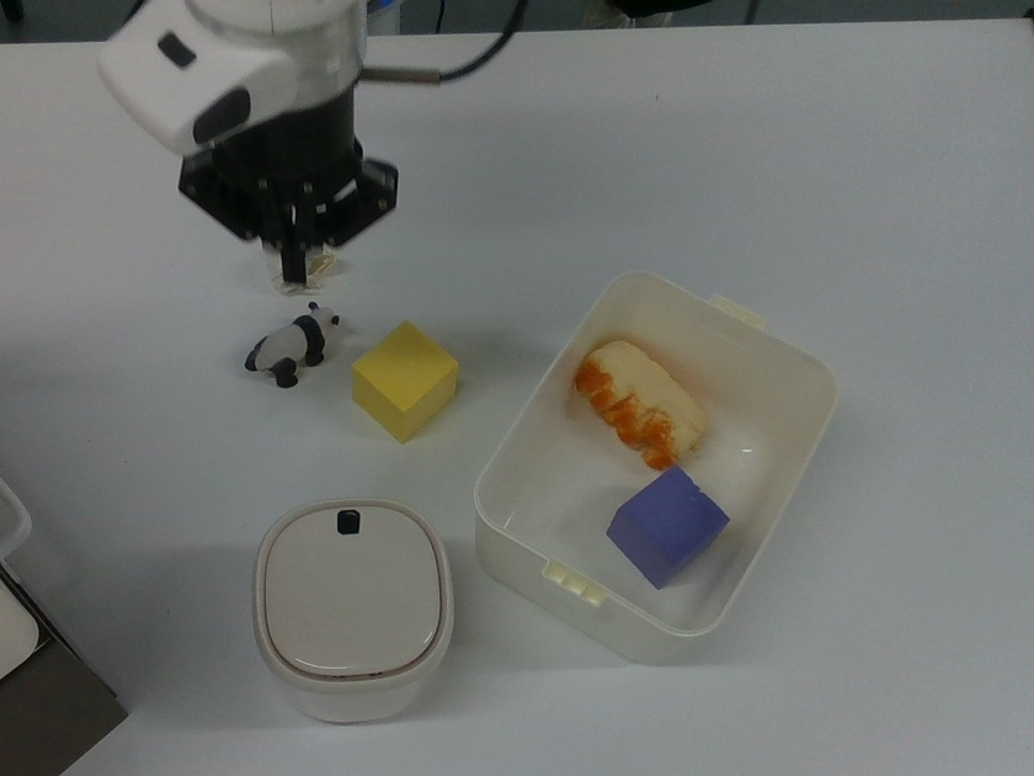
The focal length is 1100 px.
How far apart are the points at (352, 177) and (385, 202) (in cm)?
2.4
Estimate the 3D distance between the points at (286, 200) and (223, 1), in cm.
16.4
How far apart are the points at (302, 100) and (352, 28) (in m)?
0.041
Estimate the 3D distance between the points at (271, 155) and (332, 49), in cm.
7.5
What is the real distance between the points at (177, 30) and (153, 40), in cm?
1.3
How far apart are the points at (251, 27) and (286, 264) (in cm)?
21.5
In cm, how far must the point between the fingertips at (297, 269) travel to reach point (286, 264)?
2.2
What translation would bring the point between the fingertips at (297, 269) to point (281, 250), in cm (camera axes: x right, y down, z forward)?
-0.6, -0.6, -3.4
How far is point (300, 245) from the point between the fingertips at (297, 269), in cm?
4.2
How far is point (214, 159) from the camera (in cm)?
61.3
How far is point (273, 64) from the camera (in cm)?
50.0
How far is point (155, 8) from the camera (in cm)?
51.2
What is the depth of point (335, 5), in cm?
49.4
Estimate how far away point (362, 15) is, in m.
0.522
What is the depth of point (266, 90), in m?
0.512
